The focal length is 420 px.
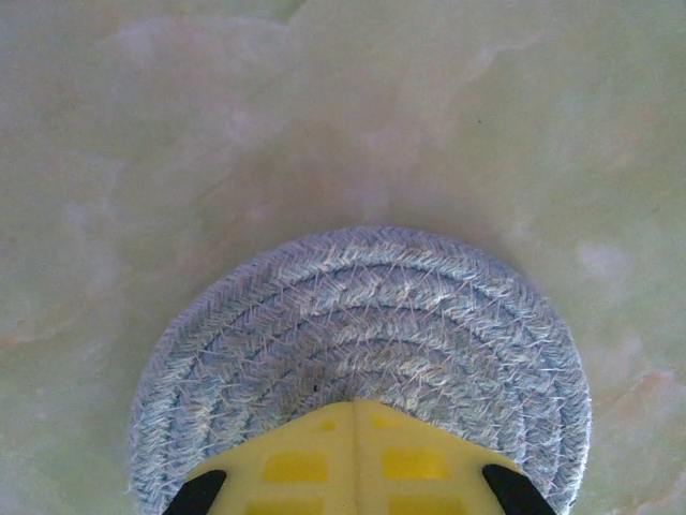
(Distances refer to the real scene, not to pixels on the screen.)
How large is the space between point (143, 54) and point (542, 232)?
0.096 metres

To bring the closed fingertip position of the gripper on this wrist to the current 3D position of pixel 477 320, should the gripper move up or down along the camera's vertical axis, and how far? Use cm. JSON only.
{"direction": "up", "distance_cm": 2.2}

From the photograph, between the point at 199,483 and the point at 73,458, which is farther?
the point at 73,458

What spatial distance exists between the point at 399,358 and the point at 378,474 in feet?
0.132

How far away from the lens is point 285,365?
0.316 ft

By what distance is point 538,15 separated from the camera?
0.296 feet

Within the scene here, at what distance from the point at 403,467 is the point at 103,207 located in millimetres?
78

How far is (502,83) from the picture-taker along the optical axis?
0.092m

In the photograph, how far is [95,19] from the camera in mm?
81

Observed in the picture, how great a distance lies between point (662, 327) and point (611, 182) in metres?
0.042

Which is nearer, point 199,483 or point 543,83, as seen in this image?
point 199,483

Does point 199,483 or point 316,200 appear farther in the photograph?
point 316,200

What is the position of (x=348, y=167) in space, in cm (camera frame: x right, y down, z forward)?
(0.1, -2.0, 9.2)

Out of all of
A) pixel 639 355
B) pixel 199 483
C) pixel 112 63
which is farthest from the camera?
pixel 639 355

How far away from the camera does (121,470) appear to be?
9.8cm

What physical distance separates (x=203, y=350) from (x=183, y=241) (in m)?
0.024

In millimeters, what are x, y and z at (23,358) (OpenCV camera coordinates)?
(-71, 22, 91)

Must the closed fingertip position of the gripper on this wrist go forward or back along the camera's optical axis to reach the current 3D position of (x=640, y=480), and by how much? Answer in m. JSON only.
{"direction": "forward", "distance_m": 0.023}

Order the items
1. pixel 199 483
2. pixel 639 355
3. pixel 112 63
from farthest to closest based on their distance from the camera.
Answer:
pixel 639 355 → pixel 112 63 → pixel 199 483

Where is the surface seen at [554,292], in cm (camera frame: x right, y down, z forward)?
(5.1, 0.8, 10.2)

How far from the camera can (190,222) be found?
0.089 metres

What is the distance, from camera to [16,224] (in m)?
0.086

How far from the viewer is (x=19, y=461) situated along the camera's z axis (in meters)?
0.095

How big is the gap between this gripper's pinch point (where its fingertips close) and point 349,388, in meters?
0.008

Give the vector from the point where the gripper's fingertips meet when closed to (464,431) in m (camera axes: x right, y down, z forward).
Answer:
(0.028, 0.007, 0.011)

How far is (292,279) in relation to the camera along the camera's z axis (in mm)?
93

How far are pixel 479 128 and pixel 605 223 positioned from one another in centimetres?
4.0
